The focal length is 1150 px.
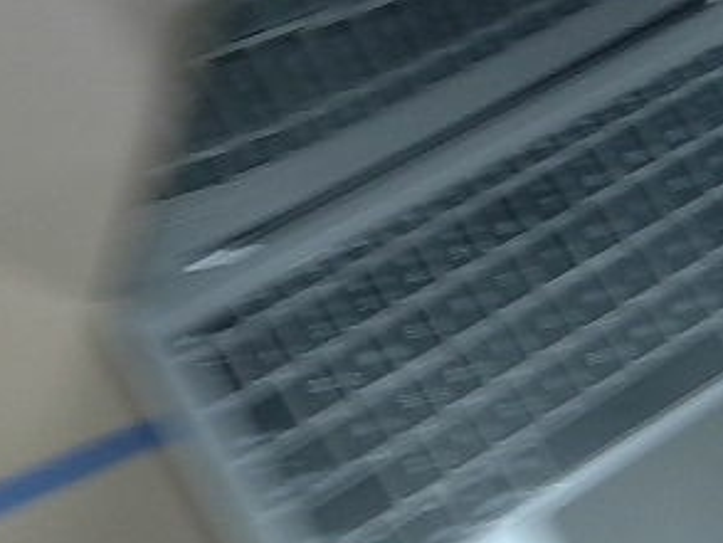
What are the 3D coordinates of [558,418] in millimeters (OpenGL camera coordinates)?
(65, -49, -389)

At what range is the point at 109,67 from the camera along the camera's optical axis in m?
0.375

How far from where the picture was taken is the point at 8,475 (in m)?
0.335

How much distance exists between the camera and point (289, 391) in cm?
36.4

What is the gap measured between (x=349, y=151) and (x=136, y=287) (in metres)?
0.085

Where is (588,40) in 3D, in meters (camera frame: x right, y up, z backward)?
(0.077, 0.079, -0.421)

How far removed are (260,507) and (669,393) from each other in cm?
14.7

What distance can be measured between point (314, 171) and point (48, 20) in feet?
0.327

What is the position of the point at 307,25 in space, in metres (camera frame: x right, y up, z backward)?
(-0.010, 0.045, -0.218)

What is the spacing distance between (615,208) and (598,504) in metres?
0.102

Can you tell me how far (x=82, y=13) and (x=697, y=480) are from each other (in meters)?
0.257

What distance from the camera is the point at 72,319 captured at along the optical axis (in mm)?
352

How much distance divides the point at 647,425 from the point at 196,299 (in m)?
0.158

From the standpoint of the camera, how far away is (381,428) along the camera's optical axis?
370mm

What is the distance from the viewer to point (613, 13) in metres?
0.426

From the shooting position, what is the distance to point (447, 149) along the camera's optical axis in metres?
0.400

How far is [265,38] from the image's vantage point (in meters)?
0.211

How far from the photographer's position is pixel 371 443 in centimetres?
36.8
